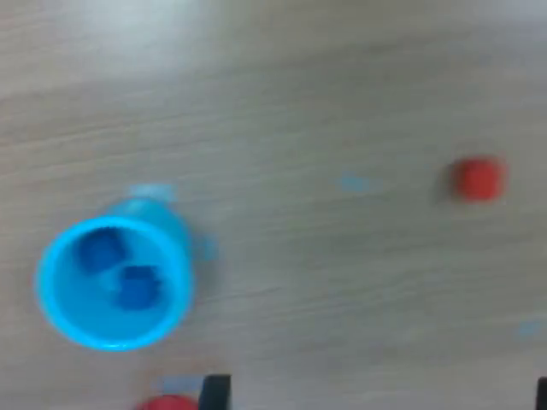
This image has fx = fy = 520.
Check whether the distance from the camera to the surface at (426, 256) is below 70 centimeters.
Yes

Of the surface at (220, 38) and the surface at (490, 349), which sits deeper in the scene?
surface at (490, 349)

the depth at the surface at (369, 143)? Give it in centimetres. Just the number.
40.2

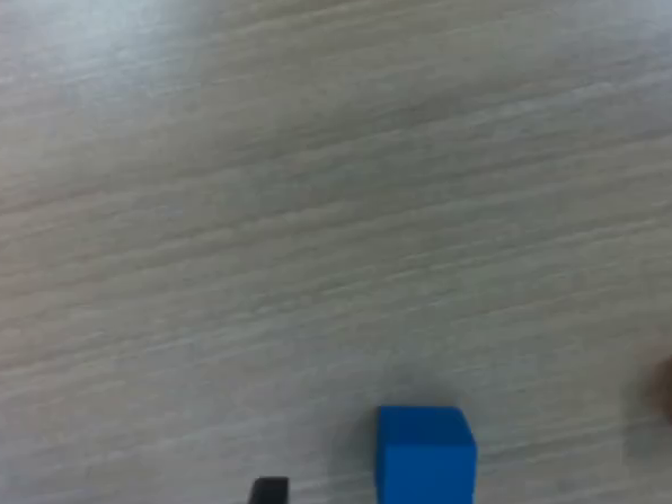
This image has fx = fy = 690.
Check whether the distance from the camera to the surface at (568, 103) is below 40 centimeters.
Yes

the depth at the surface at (321, 304)? Give it in centimetres. Just the number.
20.9

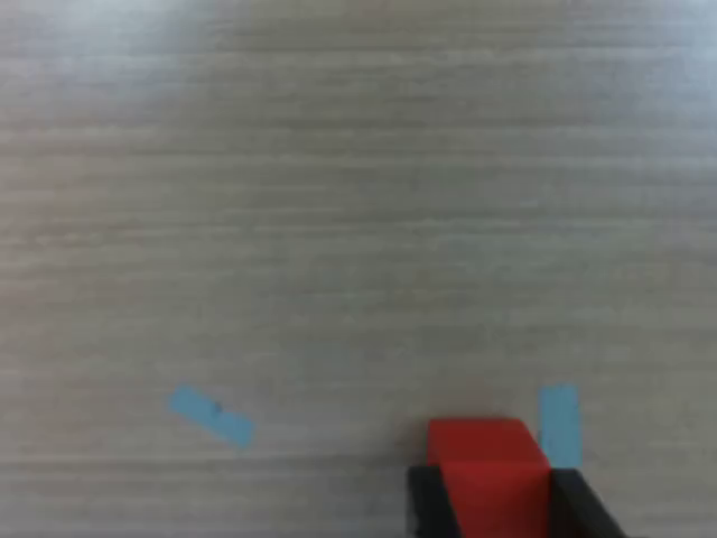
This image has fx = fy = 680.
Check whether the distance from the camera to the surface at (251, 340) is below 23 centimeters.
Yes

the depth at the surface at (191, 418)? Give it in centimetres. Just the number.
18.2

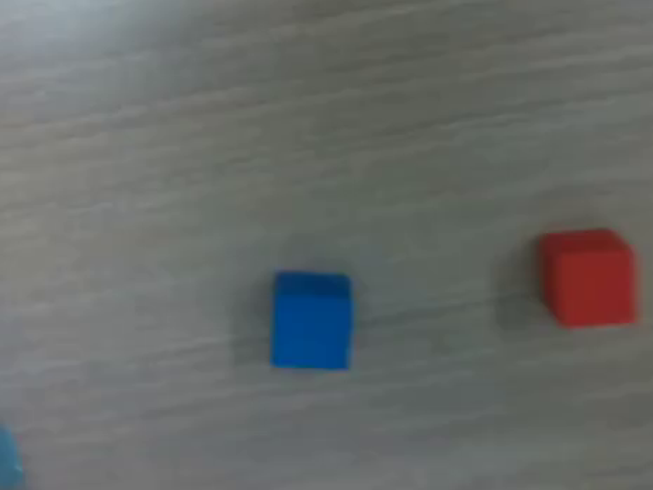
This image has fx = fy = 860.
Check whether the distance from the camera to the surface at (396, 159) is below 18 centimeters.
No

the depth at the surface at (377, 194)? Give it in centimetres. Just the number.
29.4

